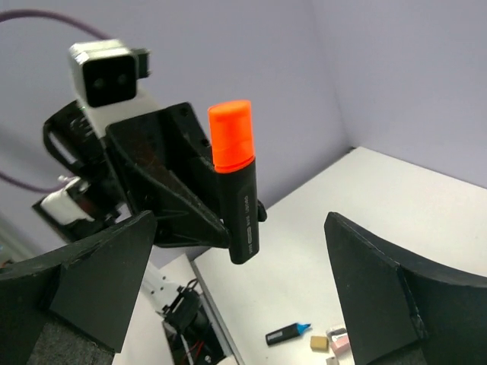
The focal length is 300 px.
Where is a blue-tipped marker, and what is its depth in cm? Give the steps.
Pixel: (288, 333)
Endpoints: (266, 341), (310, 324)
Span in pixels = sqrt((310 - 266)^2 + (341 - 324)^2) = 47 px
Physical span ≈ 9.9 cm
Depth = focal length * physical span / span in pixels = 300 * 9.9 / 47 = 63.2 cm
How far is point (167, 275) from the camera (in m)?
0.920
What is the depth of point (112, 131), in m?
0.211
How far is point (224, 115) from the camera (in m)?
0.149
